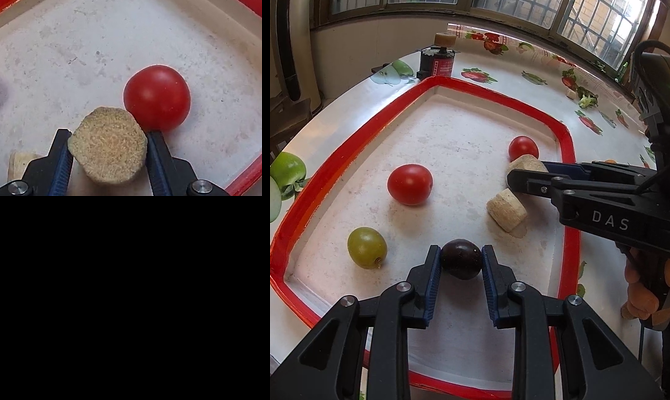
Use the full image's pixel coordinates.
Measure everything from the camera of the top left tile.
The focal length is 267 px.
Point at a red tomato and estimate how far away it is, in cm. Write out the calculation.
Position in the image: (156, 98)
Endpoints: (137, 72), (180, 124)
Size in the image = sqrt((180 - 137)^2 + (124 - 72)^2) = 67 px
True size ≈ 3.2 cm
Depth = focal length * true size / size in the image = 267 * 3.2 / 67 = 12.8 cm
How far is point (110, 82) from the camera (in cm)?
16.0
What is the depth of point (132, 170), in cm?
9.9
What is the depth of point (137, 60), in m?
0.165
